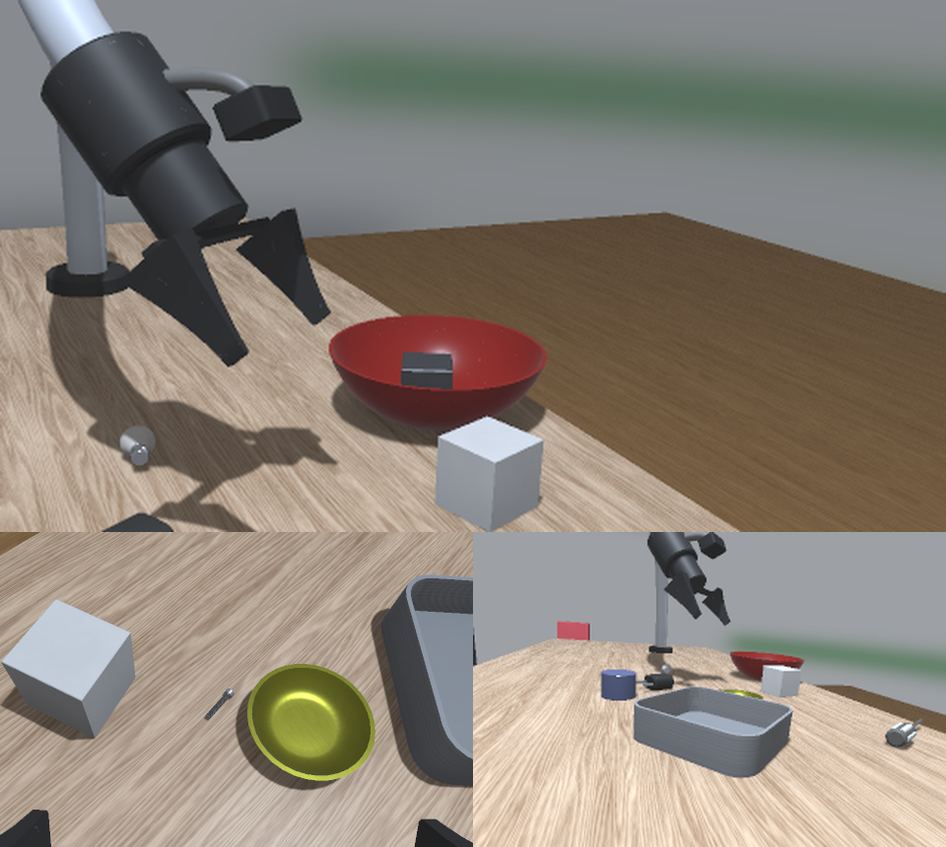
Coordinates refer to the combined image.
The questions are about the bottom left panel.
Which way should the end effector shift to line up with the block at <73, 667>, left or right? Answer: left
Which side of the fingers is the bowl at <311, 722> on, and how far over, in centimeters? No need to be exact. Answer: right: 6 cm
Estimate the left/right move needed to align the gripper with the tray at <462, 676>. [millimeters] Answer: right: 181 mm
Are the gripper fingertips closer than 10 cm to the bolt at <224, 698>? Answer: no
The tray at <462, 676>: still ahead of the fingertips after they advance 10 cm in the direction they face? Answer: yes
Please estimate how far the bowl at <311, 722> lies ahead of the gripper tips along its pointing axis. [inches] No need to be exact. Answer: 6 in
